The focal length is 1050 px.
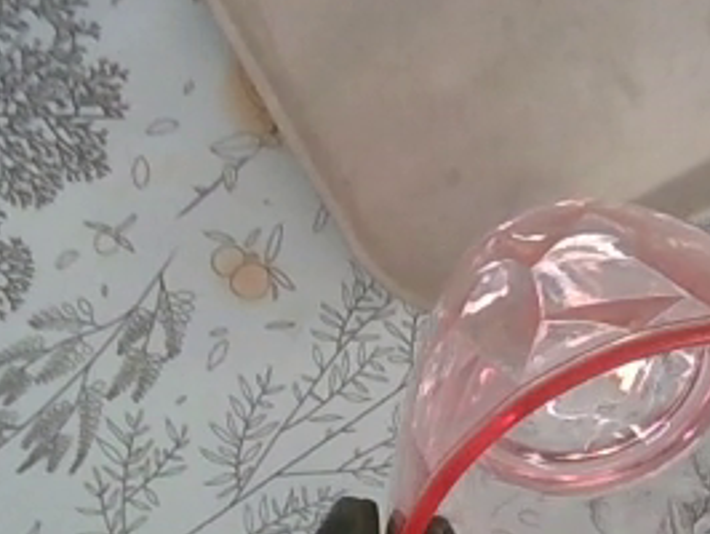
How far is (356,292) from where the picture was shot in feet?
0.893

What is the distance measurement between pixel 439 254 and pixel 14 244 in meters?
0.106

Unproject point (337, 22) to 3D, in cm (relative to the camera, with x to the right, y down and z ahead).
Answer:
(-0.4, -5.5, 24.9)

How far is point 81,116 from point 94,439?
0.086 meters

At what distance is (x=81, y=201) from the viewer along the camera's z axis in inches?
10.29

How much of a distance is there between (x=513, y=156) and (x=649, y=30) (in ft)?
0.141

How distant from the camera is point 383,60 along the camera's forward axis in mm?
252

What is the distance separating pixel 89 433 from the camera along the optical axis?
28.0cm

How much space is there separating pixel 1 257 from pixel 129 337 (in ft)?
0.121

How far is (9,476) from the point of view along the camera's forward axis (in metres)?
0.282

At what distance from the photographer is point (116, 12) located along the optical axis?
249 mm

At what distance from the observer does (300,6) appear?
0.247 meters

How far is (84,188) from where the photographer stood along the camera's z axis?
0.260 m

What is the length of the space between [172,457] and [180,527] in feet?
0.072

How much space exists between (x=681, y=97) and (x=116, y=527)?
0.618 ft

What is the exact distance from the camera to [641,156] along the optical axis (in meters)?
0.264

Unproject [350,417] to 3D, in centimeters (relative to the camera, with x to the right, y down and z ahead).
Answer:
(-0.1, 4.1, 28.2)

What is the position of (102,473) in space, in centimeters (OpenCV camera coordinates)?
(-6.9, 5.7, 28.3)
